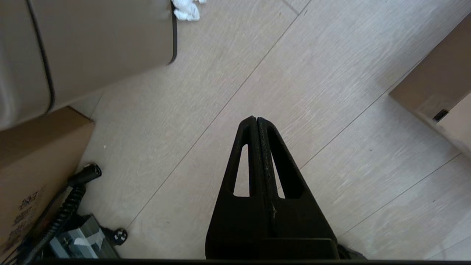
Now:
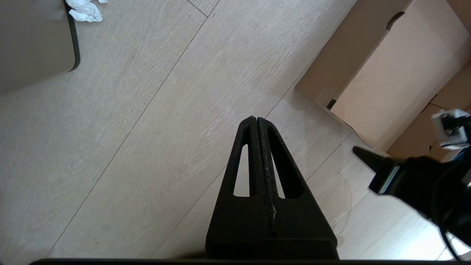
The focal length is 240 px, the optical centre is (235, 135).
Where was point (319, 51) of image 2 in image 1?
[427, 53]
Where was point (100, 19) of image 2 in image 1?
[198, 18]
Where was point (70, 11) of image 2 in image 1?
[175, 11]
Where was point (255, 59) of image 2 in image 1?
[345, 59]
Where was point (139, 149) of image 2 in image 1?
[216, 143]
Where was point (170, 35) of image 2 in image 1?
[259, 33]
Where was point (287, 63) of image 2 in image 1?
[384, 66]
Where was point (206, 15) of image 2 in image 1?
[298, 13]
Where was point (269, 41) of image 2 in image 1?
[364, 40]
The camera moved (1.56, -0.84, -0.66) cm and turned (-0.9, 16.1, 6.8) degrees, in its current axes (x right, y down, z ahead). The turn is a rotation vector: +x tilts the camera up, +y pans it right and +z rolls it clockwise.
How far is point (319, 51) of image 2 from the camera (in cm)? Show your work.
Match in image 1: (427, 53)
Lens distortion: small
With the camera's turn undone = (427, 53) rotated by (0.9, -16.1, -6.8) degrees = (327, 46)
Disparity in x = 327 - 319 = 8 px, too small to triangulate
Depth ≈ 47.7 cm
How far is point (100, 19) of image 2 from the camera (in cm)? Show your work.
Match in image 1: (198, 18)
Lens distortion: small
With the camera's turn undone = (198, 18) rotated by (0.9, -16.1, -6.8) degrees = (107, 11)
Disparity in y = 11 - 19 = -8 px, too small to triangulate
Depth ≈ 37.5 cm
